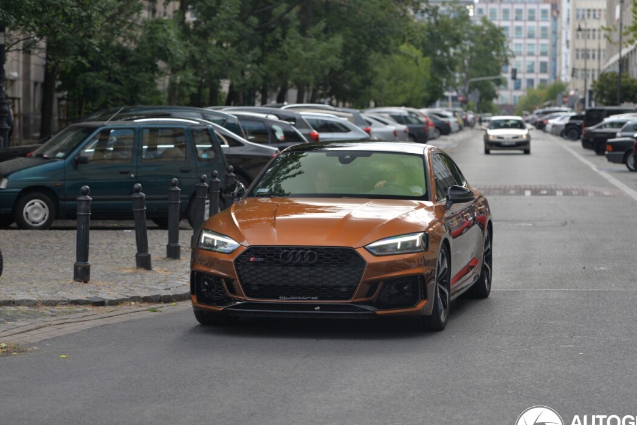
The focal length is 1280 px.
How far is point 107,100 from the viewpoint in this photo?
36803 millimetres

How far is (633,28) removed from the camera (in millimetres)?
51873

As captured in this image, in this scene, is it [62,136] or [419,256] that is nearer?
[419,256]

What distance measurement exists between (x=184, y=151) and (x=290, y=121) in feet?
40.6

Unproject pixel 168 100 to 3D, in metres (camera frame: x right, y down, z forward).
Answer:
(-4.86, -3.63, 41.36)

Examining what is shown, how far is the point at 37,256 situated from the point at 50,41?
1854cm

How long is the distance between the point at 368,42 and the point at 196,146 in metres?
41.5

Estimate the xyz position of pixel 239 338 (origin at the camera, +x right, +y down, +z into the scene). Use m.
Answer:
(-0.55, 0.88, 8.93)

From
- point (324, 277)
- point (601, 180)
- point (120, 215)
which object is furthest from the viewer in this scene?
point (601, 180)

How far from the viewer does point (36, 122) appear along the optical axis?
164 feet

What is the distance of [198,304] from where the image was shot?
9215mm

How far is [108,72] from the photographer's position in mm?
36484

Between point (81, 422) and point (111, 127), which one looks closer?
point (81, 422)

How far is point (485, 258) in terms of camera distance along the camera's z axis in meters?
11.4

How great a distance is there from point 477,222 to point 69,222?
32.1 feet

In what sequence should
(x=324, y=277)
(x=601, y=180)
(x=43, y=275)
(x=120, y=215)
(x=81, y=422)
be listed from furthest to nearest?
(x=601, y=180) → (x=120, y=215) → (x=43, y=275) → (x=324, y=277) → (x=81, y=422)

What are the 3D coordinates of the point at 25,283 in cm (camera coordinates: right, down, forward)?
(-264, 64, 1152)

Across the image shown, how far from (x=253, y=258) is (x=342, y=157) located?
1768 mm

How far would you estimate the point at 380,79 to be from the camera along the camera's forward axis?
240 feet

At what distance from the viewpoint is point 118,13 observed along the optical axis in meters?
35.3

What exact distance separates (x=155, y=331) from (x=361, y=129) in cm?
2919

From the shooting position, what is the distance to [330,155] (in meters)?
10.4

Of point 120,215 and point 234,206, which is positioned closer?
point 234,206
